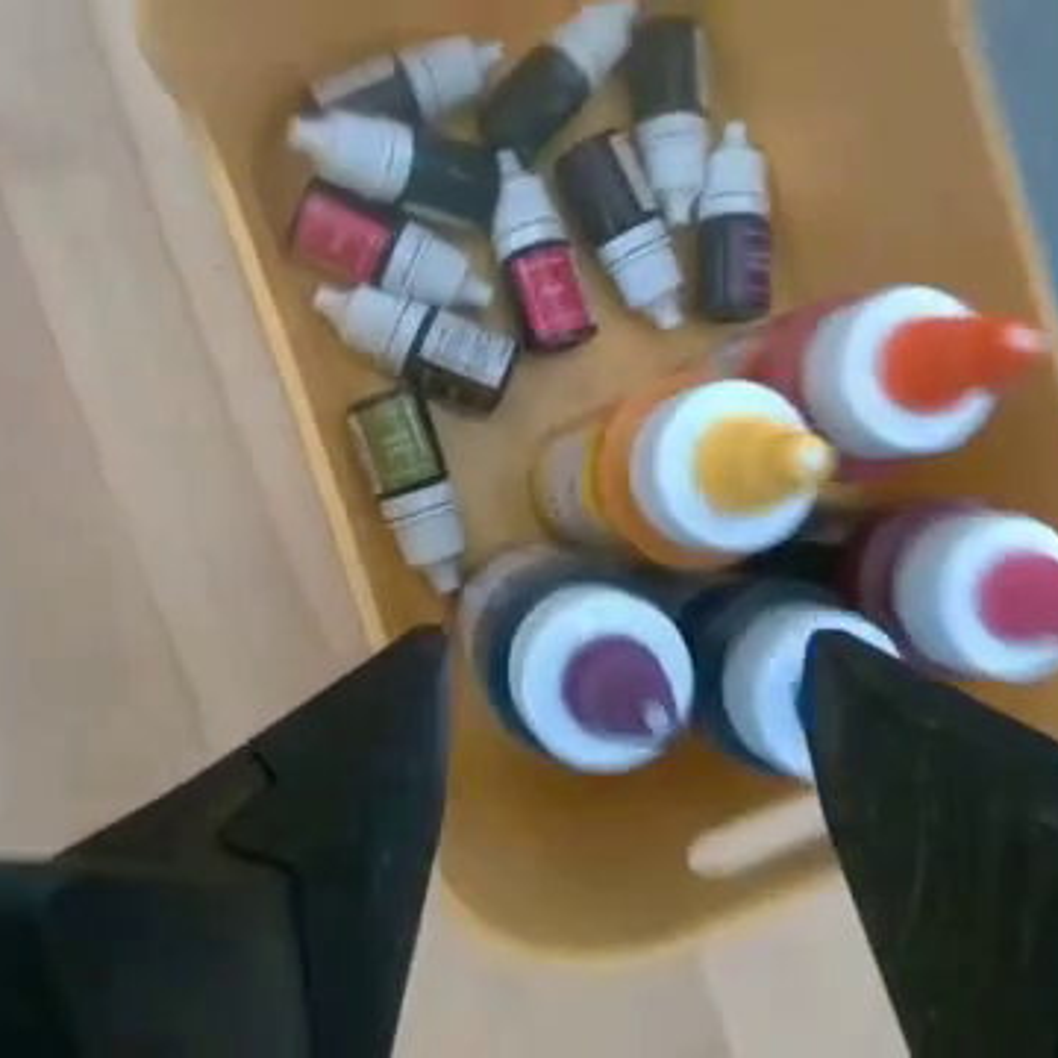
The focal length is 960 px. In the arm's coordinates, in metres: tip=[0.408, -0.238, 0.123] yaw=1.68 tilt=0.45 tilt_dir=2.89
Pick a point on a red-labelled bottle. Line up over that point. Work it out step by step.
Red-labelled bottle: pixel (968, 577)
Spot straight below the gripper: (566, 663)
Offset right in the picture ≈ 0.068 m
Offset up in the picture ≈ 0.014 m
Picture right, in the arm's axes = (cos(yaw), sin(yaw)) = (cos(1.68), sin(1.68)) = (-0.109, 0.994)
Picture up, in the arm's axes = (-sin(yaw), cos(yaw)) = (-0.994, -0.109)
Move = offset right × picture right + offset up × picture up = 0.068 × (-0.109, 0.994) + 0.014 × (-0.994, -0.109) = (-0.021, 0.066) m
Goal = tip + move = (0.408, -0.238) + (-0.021, 0.066) = (0.387, -0.172) m
Distance to move = √((-0.021)² + 0.066²) = 0.069 m
Lined up already (within 0.02 m)? 0.069 ≥ 0.02, so no
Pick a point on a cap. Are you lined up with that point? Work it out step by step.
Cap: pixel (956, 357)
Spot straight below the gripper: (566, 663)
Offset right in the picture ≈ 0.057 m
Offset up in the picture ≈ 0.046 m
Picture right, in the arm's axes = (cos(yaw), sin(yaw)) = (cos(1.68), sin(1.68)) = (-0.109, 0.994)
Picture up, in the arm's axes = (-sin(yaw), cos(yaw)) = (-0.994, -0.109)
Move = offset right × picture right + offset up × picture up = 0.057 × (-0.109, 0.994) + 0.046 × (-0.994, -0.109) = (-0.052, 0.052) m
Goal = tip + move = (0.408, -0.238) + (-0.052, 0.052) = (0.356, -0.186) m
Distance to move = √((-0.052)² + 0.052²) = 0.074 m
Lined up (within 0.02 m)? 0.074 ≥ 0.02, so no
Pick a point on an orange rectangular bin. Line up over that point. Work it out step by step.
Orange rectangular bin: pixel (850, 74)
Spot straight below the gripper: (566, 663)
Offset right in the picture ≈ 0.072 m
Offset up in the picture ≈ 0.121 m
Picture right, in the arm's axes = (cos(yaw), sin(yaw)) = (cos(1.68), sin(1.68)) = (-0.109, 0.994)
Picture up, in the arm's axes = (-sin(yaw), cos(yaw)) = (-0.994, -0.109)
Move = offset right × picture right + offset up × picture up = 0.072 × (-0.109, 0.994) + 0.121 × (-0.994, -0.109) = (-0.128, 0.058) m
Goal = tip + move = (0.408, -0.238) + (-0.128, 0.058) = (0.280, -0.180) m
Distance to move = √((-0.128)² + 0.058²) = 0.141 m
Lined up already (within 0.02 m)? 0.141 ≥ 0.02, so no
